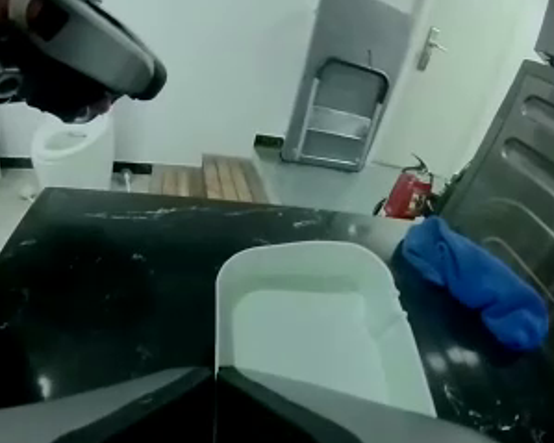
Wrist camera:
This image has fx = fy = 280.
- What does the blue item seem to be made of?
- Soft cloth
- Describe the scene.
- A pale, open container sits on a dark, glossy countertop, with a crumpled blue cloth to its right. Gripper fingers reach in from the bottom edge, and another dark device is at the upper left. Behind the counter are a folded step ladder, a red fire extinguisher, a white bin-like object and a pale door.
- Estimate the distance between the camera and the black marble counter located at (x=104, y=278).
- 0.15 m
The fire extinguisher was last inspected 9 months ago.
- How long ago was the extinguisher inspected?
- 9 months ago
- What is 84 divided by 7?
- 12
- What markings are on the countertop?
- It has thin, pale streaks like marble veins.
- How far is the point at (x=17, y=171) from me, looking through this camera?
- 1.44 m
